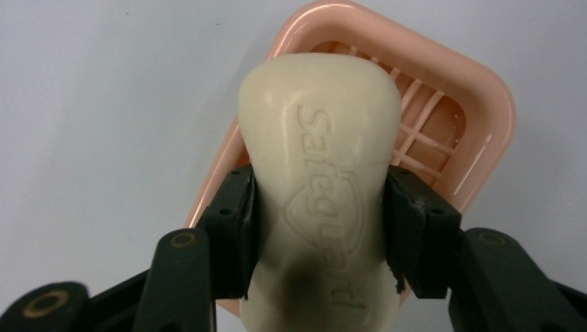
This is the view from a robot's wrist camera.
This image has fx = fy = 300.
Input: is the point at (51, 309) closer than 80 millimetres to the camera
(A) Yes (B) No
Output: (A) Yes
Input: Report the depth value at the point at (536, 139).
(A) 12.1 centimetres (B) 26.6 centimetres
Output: (A) 12.1 centimetres
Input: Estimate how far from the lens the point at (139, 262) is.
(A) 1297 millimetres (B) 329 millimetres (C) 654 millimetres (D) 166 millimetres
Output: (D) 166 millimetres
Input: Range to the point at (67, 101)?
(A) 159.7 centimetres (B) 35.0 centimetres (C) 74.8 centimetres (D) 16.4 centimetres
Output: (D) 16.4 centimetres
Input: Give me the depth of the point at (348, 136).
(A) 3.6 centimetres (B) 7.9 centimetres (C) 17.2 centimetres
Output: (B) 7.9 centimetres
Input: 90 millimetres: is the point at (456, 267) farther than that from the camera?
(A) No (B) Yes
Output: (A) No
